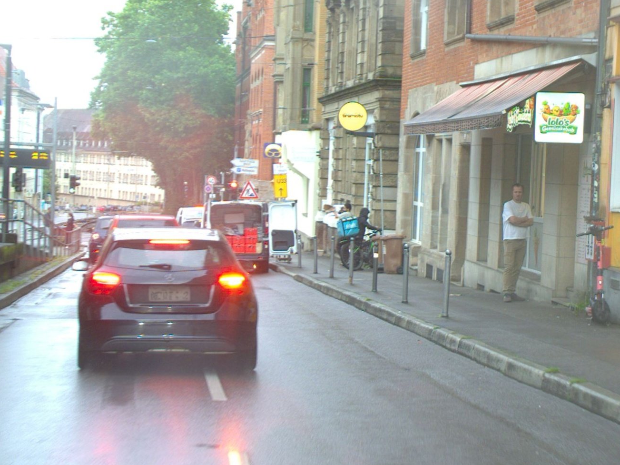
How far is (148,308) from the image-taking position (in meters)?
15.2

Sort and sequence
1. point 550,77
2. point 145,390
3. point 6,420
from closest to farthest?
point 6,420
point 145,390
point 550,77

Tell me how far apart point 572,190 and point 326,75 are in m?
38.9

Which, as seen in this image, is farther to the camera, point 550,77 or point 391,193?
point 391,193

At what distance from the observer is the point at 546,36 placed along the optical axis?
86.7 feet

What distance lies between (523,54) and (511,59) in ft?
2.96

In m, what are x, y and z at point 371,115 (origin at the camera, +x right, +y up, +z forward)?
(1.66, 3.11, 43.76)

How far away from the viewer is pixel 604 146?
22549 millimetres

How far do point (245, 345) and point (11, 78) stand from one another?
14.2 metres

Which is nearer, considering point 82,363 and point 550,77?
point 82,363

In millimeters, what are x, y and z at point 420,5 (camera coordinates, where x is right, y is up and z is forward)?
(2697, 5506, 39940)

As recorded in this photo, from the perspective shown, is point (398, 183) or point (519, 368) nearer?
point (519, 368)

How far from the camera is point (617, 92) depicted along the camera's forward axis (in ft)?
71.5

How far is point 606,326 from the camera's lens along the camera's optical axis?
21.1m

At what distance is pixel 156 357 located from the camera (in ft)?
49.6

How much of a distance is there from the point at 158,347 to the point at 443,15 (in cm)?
2256

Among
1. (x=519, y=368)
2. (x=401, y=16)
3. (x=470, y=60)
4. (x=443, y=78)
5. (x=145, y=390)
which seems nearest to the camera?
(x=145, y=390)

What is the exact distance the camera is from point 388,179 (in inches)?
1715

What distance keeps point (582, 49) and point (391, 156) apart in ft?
64.1

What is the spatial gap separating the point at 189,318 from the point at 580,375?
3661 millimetres

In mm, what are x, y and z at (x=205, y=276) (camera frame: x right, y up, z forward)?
(-974, -408, 15220)

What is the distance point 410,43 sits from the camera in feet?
142

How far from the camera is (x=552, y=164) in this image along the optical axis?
89.8 feet
